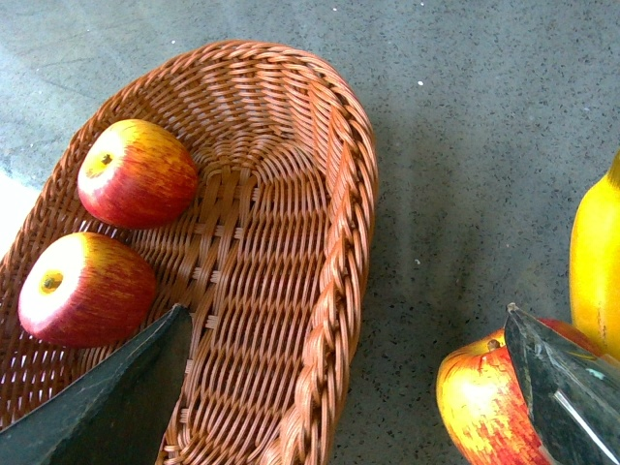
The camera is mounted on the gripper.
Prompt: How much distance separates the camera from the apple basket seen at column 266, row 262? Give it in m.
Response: 0.257 metres.

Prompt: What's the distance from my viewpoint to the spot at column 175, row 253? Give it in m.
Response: 0.279 metres.

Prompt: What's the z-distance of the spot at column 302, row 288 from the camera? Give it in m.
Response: 0.244 metres.

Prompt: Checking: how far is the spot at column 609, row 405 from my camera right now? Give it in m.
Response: 0.067 metres.

